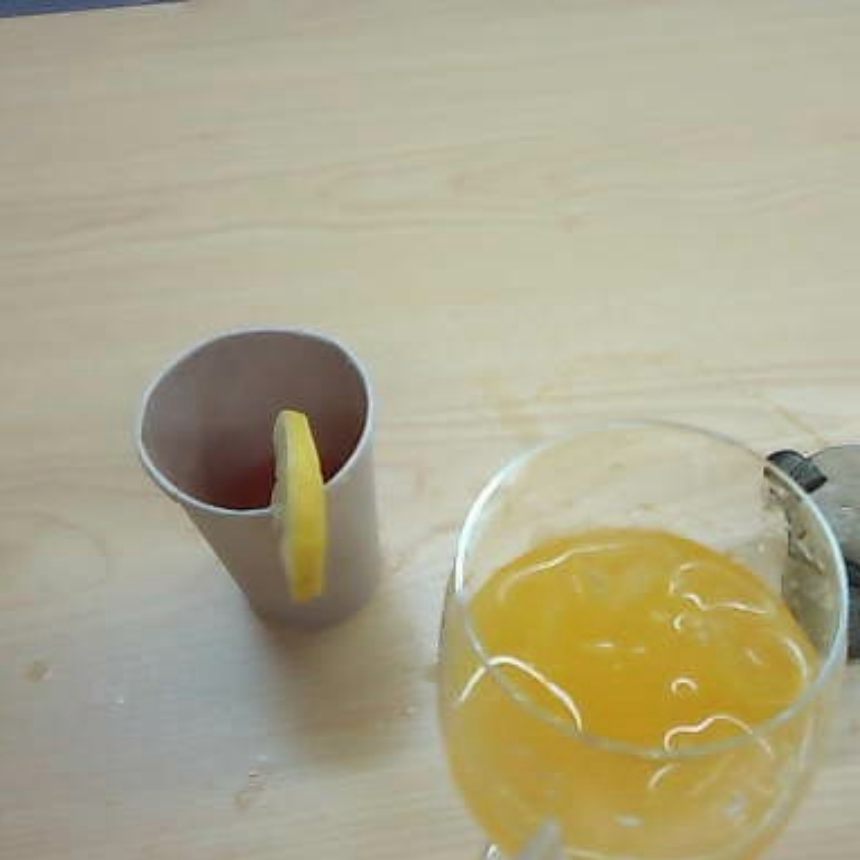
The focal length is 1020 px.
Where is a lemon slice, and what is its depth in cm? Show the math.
Pixel: (299, 499)
Edge pixels: (292, 411), (305, 599)
Span in pixels = sqrt((305 - 292)^2 + (599 - 411)^2) = 188 px
Actual span ≈ 5.3 cm
Depth = focal length * actual span / span in pixels = 1020 * 5.3 / 188 = 28.8 cm
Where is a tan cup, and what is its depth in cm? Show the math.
Pixel: (209, 409)
Edge pixels: (252, 328), (262, 613)
Span in pixels = sqrt((262 - 252)^2 + (613 - 328)^2) = 285 px
Actual span ≈ 10.1 cm
Depth = focal length * actual span / span in pixels = 1020 * 10.1 / 285 = 36.1 cm
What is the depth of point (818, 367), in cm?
45.7
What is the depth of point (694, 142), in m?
0.54
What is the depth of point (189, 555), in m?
0.40
